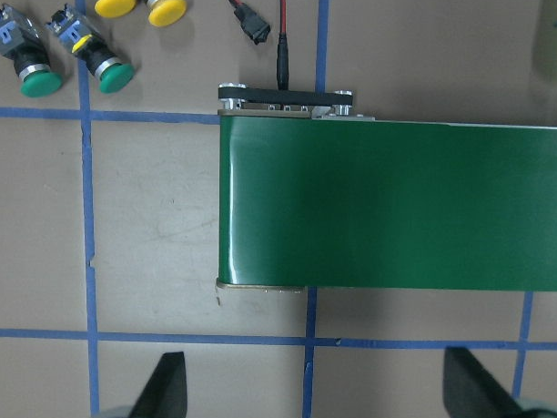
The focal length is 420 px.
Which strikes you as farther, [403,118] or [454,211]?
[403,118]

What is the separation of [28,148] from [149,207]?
137 mm

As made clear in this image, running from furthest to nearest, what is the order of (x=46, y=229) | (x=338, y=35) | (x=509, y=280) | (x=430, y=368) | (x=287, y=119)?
(x=430, y=368) → (x=46, y=229) → (x=338, y=35) → (x=509, y=280) → (x=287, y=119)

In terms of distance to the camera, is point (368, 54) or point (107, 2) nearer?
point (107, 2)

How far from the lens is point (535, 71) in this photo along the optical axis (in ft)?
1.401

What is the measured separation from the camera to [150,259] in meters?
0.454

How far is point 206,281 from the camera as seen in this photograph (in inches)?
18.05

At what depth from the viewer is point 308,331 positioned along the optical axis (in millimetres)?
469

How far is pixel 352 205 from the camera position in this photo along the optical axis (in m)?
0.376

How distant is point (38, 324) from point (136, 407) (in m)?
0.424

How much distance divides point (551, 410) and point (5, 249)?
2.095ft

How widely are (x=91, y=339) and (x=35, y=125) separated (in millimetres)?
237

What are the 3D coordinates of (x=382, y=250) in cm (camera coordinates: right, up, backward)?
(9.4, -3.8, -38.2)

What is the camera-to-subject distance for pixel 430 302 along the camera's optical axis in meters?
0.465

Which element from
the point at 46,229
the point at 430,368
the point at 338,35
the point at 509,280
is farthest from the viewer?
the point at 430,368

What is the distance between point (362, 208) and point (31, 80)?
0.325 meters

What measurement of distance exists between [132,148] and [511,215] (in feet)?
1.217

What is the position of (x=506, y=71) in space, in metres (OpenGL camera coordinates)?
(0.231, 0.140, -0.427)

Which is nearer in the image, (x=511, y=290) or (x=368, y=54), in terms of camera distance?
(x=511, y=290)

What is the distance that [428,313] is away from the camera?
18.40 inches

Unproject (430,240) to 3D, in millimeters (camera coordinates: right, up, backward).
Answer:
(137, -29, -381)

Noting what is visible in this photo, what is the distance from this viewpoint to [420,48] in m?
0.422

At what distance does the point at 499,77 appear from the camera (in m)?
0.428
